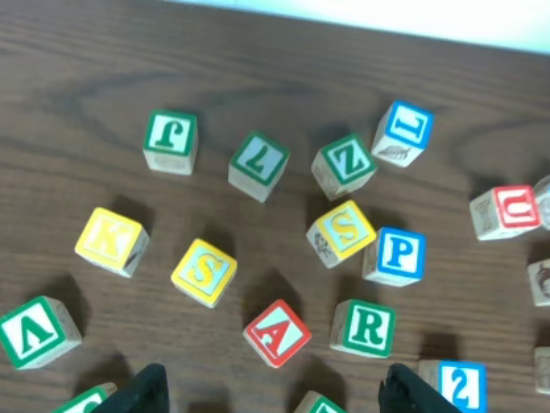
* **fingertip-to-pale block @ x=405, y=127 displacement:** right 92 millimetres, up 11 millimetres, forward 229 millimetres
* **the cube @ x=38, y=334 sideways distance from gripper:** left 128 millimetres
* **jaw tips to the yellow block @ x=203, y=275 forward along the tool axis:** 147 millimetres
* **the cube @ x=38, y=334 along-axis distance ahead of gripper:** 116 millimetres
